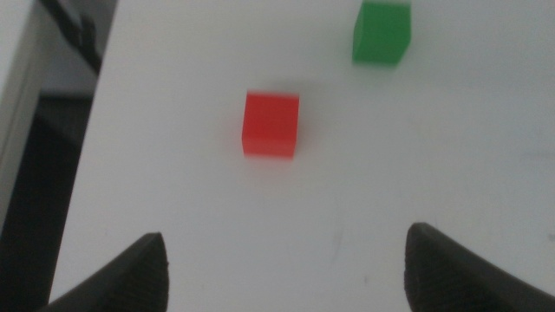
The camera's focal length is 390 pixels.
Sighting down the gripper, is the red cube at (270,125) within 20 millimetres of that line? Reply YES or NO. NO
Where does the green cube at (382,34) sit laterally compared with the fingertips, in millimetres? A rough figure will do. right by 100 millimetres
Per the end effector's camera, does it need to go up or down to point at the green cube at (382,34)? up
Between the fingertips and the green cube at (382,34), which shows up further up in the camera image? the green cube at (382,34)
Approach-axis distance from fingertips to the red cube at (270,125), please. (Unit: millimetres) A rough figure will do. approx. 236 millimetres
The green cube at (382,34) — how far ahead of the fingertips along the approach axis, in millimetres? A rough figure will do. approx. 301 millimetres
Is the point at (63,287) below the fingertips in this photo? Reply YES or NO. YES
